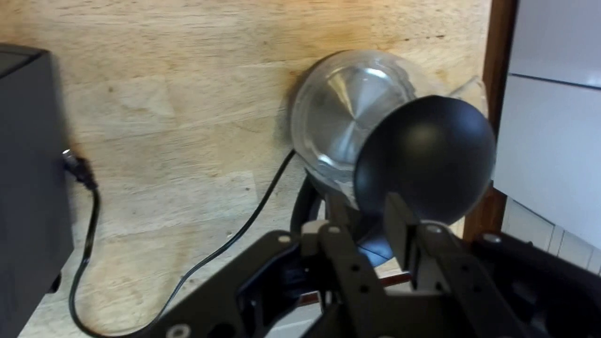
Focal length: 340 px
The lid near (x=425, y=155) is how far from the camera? About 249 mm.
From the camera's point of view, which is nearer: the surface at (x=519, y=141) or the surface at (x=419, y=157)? The surface at (x=419, y=157).
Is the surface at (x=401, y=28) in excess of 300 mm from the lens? Yes.
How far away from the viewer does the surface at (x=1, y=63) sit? About 272 mm.
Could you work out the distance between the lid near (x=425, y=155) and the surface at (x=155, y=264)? About 388 mm.
